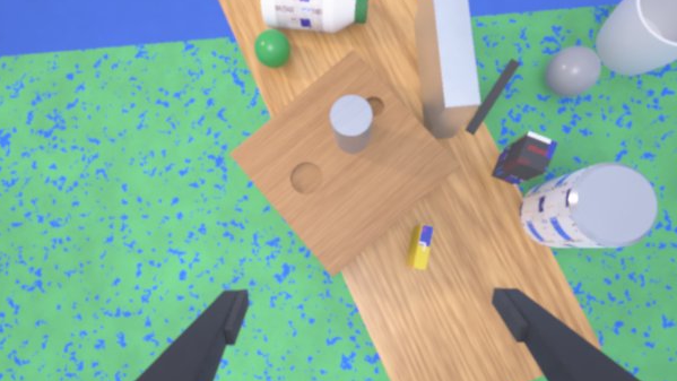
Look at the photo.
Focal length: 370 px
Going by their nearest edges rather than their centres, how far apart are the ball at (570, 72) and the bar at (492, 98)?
about 28 millimetres

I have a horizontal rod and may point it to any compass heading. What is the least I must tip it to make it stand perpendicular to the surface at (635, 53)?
about 3 deg

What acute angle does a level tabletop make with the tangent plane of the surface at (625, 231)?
about 0 deg

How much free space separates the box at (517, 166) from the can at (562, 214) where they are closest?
about 15 millimetres

